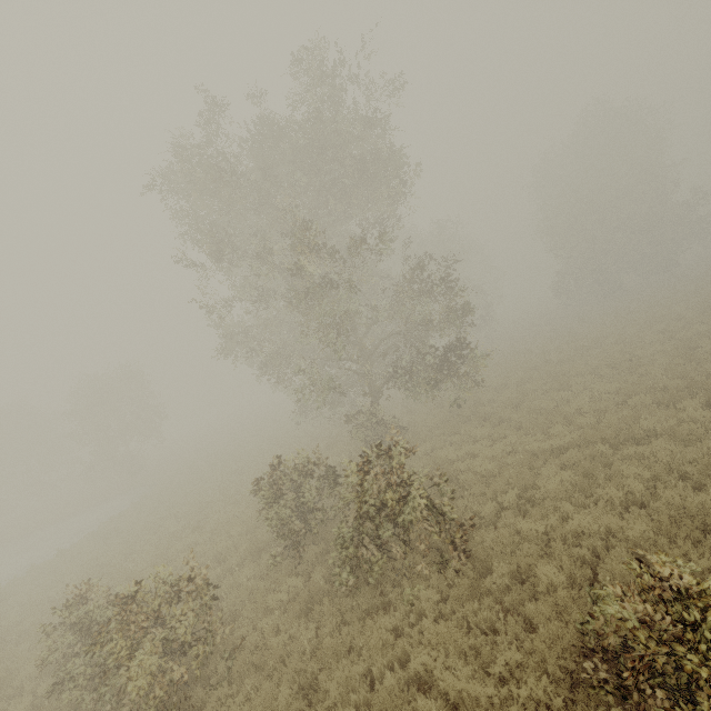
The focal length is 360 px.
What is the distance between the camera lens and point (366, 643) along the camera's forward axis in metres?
6.45

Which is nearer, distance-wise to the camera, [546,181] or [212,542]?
[212,542]

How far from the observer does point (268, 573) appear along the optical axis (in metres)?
10.3

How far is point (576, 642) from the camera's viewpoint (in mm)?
5129

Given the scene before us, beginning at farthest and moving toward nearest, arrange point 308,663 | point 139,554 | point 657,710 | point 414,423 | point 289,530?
1. point 414,423
2. point 139,554
3. point 289,530
4. point 308,663
5. point 657,710

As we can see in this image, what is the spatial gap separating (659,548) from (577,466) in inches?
143

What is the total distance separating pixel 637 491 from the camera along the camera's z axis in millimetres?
7738

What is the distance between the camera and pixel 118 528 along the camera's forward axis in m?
20.9

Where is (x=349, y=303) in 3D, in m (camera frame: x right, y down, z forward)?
(-0.28, -2.33, 16.02)

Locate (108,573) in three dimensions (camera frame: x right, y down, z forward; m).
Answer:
(-9.95, 8.79, 14.31)

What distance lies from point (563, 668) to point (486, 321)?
34.4m

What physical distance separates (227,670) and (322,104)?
60.0 feet

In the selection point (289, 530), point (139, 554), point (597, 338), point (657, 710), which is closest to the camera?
point (657, 710)

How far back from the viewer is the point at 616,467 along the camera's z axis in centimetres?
855

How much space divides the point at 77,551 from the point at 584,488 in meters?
23.5

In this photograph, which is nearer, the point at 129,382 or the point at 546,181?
the point at 129,382

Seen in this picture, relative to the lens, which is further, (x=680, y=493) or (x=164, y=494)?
(x=164, y=494)

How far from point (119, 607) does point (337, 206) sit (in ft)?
55.1

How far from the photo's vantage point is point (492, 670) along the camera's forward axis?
17.2ft

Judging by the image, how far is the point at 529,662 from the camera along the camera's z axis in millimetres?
4973

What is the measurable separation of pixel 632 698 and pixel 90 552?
22.6 meters
